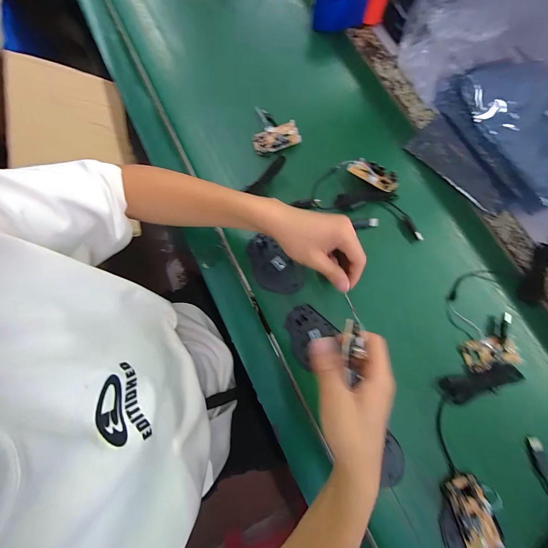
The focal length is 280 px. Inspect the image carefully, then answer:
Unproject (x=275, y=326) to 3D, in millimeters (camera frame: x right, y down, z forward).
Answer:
(3, 82, 427)

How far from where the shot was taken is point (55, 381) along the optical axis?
0.210m

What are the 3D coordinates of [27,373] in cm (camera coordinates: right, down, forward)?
(-17.5, 7.1, 19.5)

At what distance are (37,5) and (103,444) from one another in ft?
5.375

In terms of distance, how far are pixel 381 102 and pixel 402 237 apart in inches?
11.72

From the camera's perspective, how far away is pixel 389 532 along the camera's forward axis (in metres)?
0.366

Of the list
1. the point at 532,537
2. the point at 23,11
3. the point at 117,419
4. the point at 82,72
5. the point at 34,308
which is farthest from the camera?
the point at 23,11

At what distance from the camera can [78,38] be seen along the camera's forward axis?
1140 millimetres

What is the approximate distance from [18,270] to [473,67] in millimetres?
767

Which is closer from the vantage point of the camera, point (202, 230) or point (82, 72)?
point (202, 230)

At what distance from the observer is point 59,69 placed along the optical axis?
1.691 feet

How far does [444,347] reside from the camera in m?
0.433

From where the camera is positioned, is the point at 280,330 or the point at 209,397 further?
the point at 209,397

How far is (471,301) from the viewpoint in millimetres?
446

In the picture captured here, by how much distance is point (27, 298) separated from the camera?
0.707ft

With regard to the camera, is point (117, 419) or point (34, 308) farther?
point (117, 419)

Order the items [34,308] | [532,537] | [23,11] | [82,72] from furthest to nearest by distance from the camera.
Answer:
1. [23,11]
2. [82,72]
3. [532,537]
4. [34,308]

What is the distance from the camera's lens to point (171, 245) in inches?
45.96

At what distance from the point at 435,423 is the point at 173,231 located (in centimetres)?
109.5

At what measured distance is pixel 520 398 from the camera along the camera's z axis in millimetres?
402

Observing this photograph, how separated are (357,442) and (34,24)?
1.793 metres

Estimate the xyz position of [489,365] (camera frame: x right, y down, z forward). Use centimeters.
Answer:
(32.2, 13.7, 41.0)

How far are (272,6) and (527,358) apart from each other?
2.680 feet
